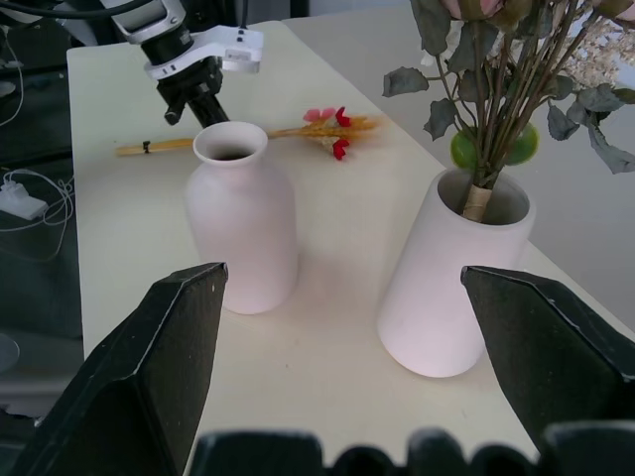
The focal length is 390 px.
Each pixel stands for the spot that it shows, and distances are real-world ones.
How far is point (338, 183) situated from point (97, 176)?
26.7 cm

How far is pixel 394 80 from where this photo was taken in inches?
7.51

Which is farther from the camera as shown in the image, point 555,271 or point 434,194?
point 555,271

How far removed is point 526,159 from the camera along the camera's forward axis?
207 millimetres

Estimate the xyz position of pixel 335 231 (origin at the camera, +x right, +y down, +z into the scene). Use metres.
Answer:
(0.022, -0.005, 0.381)

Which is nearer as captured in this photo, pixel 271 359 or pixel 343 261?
pixel 271 359

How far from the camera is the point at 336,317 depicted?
315 millimetres

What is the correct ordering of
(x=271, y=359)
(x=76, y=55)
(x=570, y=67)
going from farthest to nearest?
(x=76, y=55)
(x=271, y=359)
(x=570, y=67)

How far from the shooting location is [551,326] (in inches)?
2.74

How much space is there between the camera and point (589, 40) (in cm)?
17.6

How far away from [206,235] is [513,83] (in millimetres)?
196

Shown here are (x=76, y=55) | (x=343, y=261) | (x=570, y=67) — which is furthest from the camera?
(x=76, y=55)

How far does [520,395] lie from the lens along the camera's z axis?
7.9 cm

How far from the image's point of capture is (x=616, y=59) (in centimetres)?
17.6

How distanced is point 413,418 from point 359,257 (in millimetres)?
144

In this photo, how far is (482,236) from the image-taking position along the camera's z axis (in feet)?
0.637

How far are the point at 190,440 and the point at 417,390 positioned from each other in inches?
9.29

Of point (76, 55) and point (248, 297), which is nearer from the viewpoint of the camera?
point (248, 297)

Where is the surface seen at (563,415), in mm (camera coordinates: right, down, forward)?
(43, 31, 67)

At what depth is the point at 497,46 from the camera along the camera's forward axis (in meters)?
0.182

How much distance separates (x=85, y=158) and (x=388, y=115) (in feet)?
1.267

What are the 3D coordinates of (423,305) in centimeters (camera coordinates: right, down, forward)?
(6.8, 4.3, 24.2)

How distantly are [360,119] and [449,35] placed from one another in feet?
1.111
